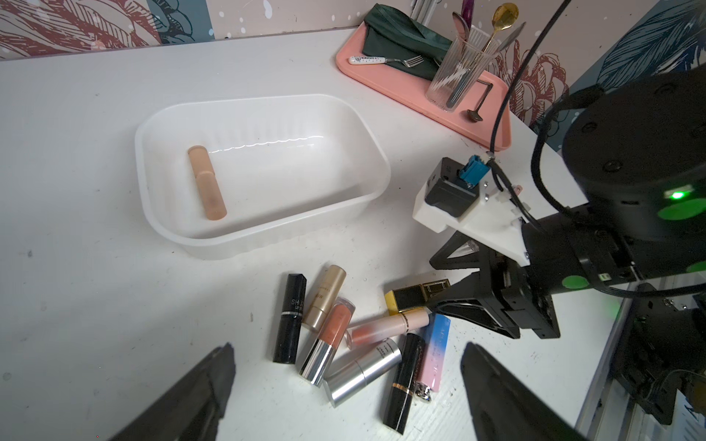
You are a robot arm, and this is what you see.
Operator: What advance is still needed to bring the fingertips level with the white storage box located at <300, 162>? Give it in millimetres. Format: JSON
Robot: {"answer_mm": 276}
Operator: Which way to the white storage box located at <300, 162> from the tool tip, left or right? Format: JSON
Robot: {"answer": "left"}
